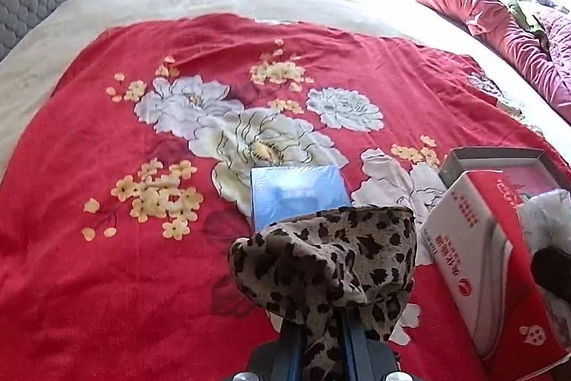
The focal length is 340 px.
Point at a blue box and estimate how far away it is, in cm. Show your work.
Pixel: (297, 195)
Edge pixels: (250, 201), (341, 175)
Size in the image = sqrt((341 - 250)^2 + (201 - 175)^2) = 95 px
Real size ≈ 7.7 cm
Depth = focal length * real size / size in the image = 340 * 7.7 / 95 = 27.6 cm
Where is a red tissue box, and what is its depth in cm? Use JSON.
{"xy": [481, 283], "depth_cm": 25.6}
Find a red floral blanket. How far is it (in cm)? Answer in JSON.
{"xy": [107, 283], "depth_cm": 22.2}
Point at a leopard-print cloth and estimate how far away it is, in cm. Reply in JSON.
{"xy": [327, 261], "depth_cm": 9.8}
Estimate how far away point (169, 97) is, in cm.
39.0
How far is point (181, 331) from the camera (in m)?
0.225
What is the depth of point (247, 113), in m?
0.395
